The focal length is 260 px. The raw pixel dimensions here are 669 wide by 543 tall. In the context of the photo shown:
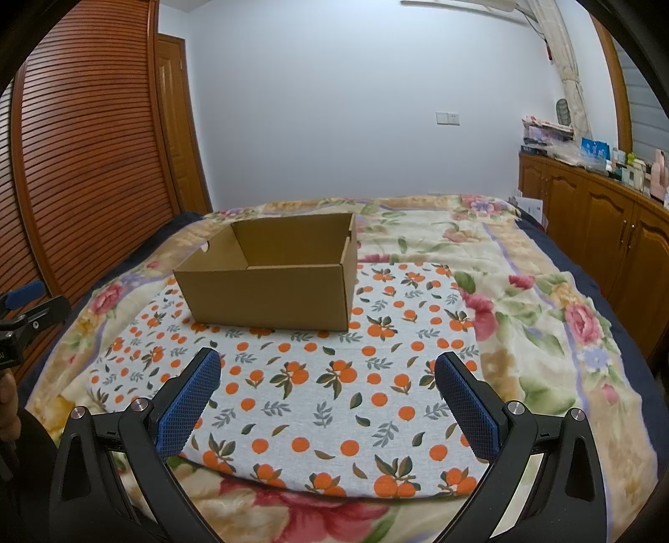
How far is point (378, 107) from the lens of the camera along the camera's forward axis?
1496 millimetres

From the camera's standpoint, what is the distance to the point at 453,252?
0.64 m

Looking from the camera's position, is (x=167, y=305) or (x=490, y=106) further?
(x=490, y=106)

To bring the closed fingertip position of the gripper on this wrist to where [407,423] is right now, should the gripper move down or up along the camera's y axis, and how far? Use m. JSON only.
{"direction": "down", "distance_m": 0.137}

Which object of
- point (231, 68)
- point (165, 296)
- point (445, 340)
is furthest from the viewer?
point (231, 68)

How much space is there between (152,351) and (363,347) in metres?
0.40

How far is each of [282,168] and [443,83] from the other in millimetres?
1384

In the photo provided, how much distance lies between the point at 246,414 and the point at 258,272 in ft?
0.66

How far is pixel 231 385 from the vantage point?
1.097 ft

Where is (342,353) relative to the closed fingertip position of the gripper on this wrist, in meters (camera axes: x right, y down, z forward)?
(0.021, 0.078, 0.243)

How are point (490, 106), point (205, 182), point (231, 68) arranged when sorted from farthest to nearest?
1. point (205, 182)
2. point (231, 68)
3. point (490, 106)

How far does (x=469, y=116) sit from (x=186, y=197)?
2.24 metres

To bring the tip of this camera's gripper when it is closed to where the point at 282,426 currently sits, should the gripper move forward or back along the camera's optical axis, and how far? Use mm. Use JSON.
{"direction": "forward", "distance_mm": 146}

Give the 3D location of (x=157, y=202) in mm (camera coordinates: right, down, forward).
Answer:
(-743, -327, 915)

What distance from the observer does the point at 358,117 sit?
5.116 feet

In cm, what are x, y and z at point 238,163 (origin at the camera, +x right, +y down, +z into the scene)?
(-72.6, -92.8, 186.3)

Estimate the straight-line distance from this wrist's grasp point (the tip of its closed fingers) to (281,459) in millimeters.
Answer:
207

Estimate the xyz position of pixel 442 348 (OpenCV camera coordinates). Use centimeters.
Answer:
(17.4, 10.8, 35.0)

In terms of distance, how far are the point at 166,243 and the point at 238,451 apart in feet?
2.64

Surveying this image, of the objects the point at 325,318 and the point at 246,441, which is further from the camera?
the point at 325,318

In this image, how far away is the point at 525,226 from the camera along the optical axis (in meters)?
0.76

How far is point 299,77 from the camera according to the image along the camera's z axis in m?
1.44

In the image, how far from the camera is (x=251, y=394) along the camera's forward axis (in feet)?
1.05

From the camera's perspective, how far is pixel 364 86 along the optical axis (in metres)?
1.43

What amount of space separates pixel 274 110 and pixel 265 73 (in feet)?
1.11

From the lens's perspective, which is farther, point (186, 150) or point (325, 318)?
point (186, 150)

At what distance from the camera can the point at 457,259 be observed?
600 millimetres
